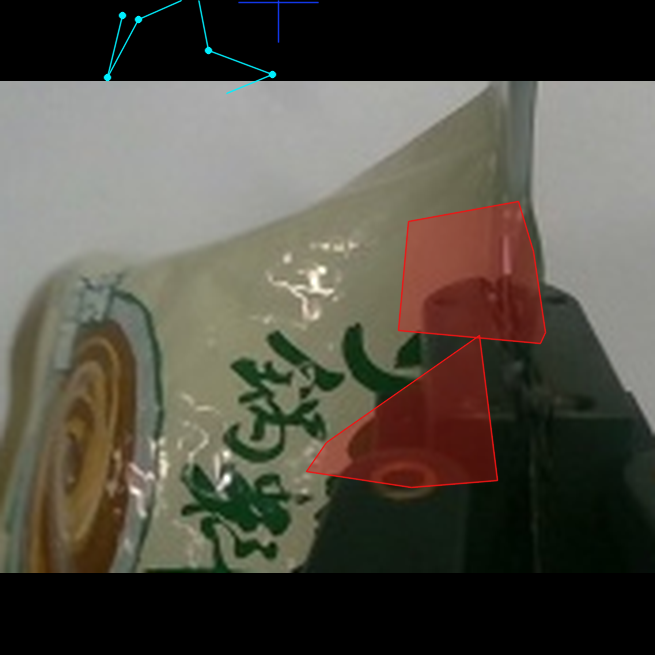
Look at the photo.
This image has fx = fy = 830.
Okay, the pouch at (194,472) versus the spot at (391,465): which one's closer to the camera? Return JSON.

{"result": "spot at (391,465)"}

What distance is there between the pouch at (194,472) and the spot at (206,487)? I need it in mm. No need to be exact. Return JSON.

{"result_mm": 4}

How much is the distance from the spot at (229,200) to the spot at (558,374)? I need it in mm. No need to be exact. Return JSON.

{"result_mm": 154}

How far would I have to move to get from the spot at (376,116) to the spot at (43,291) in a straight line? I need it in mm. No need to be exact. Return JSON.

{"result_mm": 100}

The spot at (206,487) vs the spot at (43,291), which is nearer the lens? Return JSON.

{"result": "spot at (206,487)"}

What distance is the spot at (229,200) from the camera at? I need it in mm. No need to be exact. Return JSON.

{"result_mm": 225}

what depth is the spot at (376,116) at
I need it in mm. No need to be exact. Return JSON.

{"result_mm": 231}

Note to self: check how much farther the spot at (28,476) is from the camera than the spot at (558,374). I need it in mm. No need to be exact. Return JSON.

{"result_mm": 109}

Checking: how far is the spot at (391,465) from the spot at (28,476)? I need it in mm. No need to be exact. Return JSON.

{"result_mm": 141}

